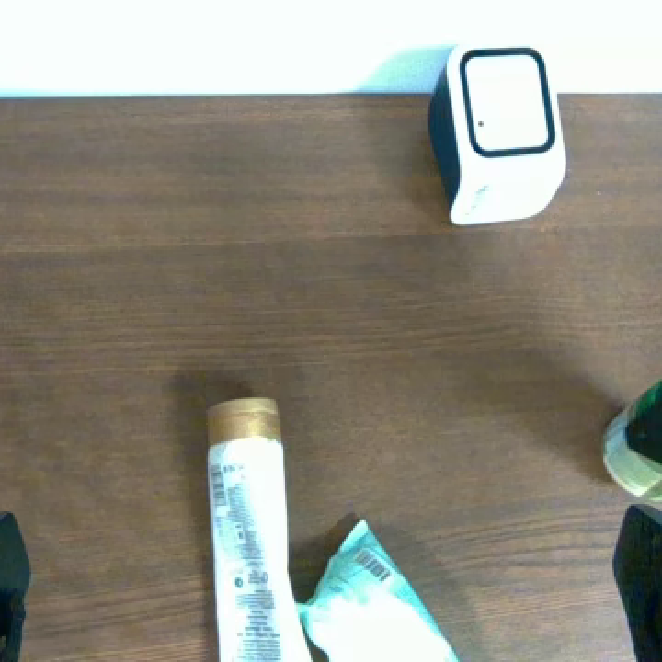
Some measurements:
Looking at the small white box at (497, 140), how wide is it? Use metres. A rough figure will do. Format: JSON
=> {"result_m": 0.10}
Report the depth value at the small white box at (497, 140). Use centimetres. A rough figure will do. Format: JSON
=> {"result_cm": 46}
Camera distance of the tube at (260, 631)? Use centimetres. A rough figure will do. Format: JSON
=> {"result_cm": 35}
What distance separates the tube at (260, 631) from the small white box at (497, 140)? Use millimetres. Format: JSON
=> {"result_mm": 381}
